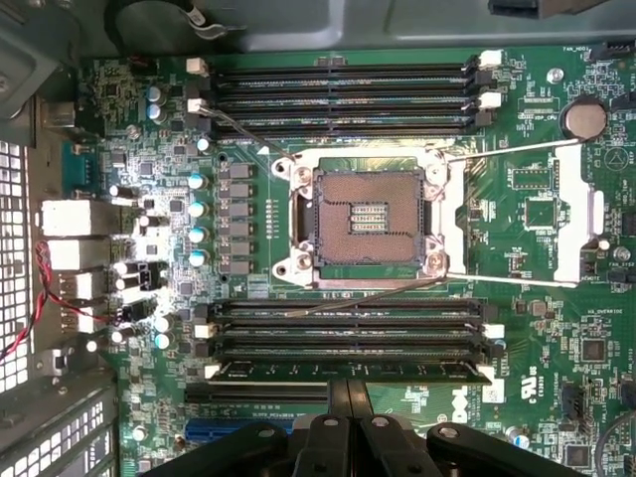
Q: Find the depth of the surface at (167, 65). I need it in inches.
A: That's 8.5 inches.
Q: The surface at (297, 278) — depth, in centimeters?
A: Estimated at 21.5 centimeters.
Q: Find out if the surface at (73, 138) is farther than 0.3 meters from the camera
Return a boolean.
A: False
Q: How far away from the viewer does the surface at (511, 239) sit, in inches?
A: 8.3 inches.
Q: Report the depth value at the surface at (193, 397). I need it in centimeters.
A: Roughly 21.2 centimeters.
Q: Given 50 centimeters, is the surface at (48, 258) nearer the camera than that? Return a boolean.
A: True
